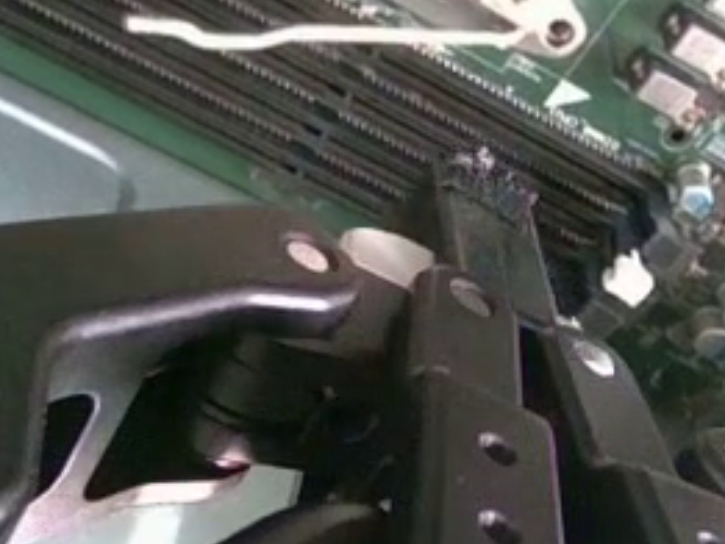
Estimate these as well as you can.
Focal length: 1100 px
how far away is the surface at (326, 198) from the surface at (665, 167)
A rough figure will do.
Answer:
7 cm
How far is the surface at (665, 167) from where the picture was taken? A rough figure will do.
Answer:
22 cm
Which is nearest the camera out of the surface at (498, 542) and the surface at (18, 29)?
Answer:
the surface at (498, 542)
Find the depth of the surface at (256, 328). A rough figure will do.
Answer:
11 cm
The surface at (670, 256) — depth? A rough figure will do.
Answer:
21 cm
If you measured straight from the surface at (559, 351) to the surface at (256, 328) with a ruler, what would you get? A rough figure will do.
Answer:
4 cm
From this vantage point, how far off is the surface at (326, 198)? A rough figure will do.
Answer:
23 cm
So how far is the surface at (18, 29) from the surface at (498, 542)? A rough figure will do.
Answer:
16 cm
